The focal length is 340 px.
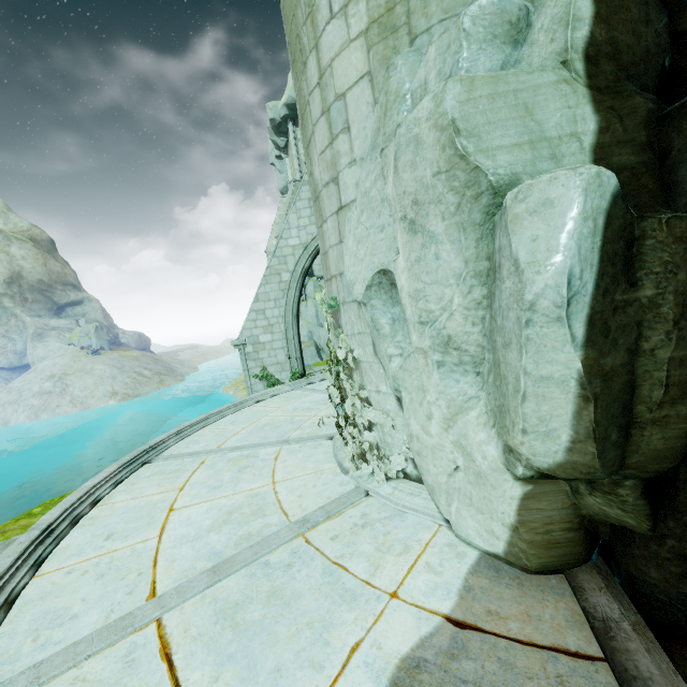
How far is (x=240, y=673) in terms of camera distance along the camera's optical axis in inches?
94.0

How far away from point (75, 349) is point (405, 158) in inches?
2373

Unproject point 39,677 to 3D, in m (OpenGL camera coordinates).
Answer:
(-2.26, -2.48, -2.55)

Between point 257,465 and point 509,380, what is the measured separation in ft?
15.5

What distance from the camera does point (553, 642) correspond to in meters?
2.27

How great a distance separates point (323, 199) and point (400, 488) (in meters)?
3.86

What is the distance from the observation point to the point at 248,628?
8.95 feet

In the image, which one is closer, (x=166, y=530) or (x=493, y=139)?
(x=493, y=139)

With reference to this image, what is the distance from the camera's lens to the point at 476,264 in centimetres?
240

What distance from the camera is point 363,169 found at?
381 centimetres

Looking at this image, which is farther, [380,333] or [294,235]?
[294,235]

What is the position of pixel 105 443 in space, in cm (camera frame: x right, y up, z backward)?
(-2522, -1065, -3644)

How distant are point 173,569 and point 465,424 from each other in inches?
130

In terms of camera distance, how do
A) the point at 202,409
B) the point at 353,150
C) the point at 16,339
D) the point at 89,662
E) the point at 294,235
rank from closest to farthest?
the point at 89,662
the point at 353,150
the point at 294,235
the point at 202,409
the point at 16,339

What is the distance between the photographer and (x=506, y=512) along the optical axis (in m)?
2.81

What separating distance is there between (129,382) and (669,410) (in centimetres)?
5405

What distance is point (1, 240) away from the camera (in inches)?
2042

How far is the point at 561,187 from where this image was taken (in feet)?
5.96

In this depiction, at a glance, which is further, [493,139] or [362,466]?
[362,466]

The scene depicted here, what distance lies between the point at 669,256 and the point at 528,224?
768 mm

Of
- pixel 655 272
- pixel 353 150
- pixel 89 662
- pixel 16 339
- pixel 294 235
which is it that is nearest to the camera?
pixel 655 272

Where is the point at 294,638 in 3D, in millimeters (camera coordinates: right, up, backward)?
(-368, -2218, -2586)

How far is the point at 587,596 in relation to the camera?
2512mm
